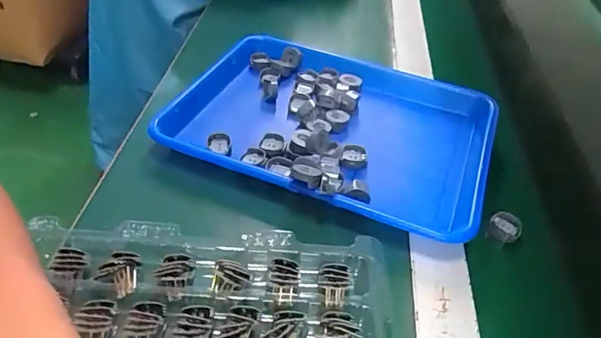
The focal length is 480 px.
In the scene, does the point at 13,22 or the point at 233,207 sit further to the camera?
the point at 13,22

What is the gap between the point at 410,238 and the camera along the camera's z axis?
439 mm

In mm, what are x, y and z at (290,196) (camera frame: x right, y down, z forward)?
(-10, 27, 468)

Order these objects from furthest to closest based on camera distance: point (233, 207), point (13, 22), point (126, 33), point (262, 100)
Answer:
point (13, 22), point (126, 33), point (262, 100), point (233, 207)

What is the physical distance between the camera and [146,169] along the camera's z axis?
47.8cm

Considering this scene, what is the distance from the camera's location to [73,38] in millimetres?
1881

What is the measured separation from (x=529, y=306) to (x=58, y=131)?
1800 mm

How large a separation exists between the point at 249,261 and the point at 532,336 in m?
0.318

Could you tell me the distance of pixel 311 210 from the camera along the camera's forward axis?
45.6cm

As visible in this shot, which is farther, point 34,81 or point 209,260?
point 34,81

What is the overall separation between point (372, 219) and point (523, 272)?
16.8 centimetres

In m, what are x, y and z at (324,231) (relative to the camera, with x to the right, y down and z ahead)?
(0.022, 0.059, 0.444)

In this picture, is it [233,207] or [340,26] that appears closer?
[233,207]

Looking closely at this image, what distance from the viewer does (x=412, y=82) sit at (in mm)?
588

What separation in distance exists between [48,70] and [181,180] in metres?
1.672

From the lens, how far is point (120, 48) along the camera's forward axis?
99.5 cm

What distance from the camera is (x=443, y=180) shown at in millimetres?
495

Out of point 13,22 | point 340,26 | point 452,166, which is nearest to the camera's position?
point 452,166

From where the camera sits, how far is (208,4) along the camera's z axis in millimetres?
837

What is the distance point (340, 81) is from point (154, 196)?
0.899 ft

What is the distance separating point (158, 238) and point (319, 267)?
0.426 ft

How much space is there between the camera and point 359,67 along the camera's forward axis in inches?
23.81

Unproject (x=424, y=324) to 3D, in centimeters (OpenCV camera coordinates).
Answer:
(9.8, 12.3, 37.5)
